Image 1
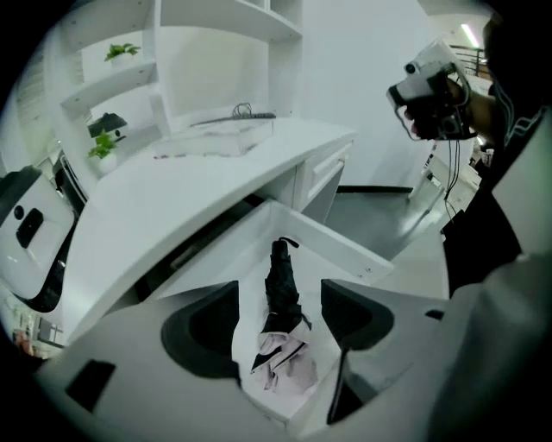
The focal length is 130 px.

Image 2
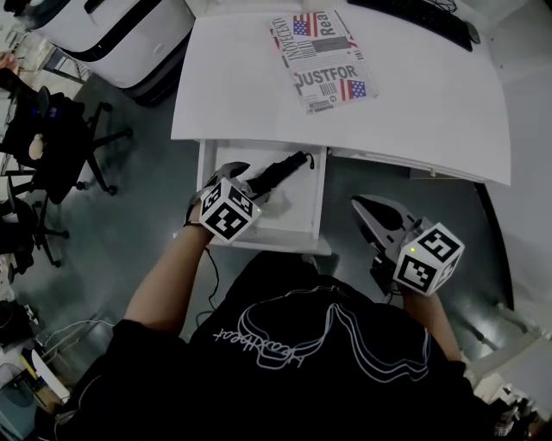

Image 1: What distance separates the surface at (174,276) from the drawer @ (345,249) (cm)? 32
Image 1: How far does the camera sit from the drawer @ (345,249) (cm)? 24
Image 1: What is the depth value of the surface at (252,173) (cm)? 15
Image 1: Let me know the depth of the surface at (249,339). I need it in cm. 18
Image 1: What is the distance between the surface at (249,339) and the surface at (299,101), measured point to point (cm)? 105
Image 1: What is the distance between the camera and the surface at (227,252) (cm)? 25
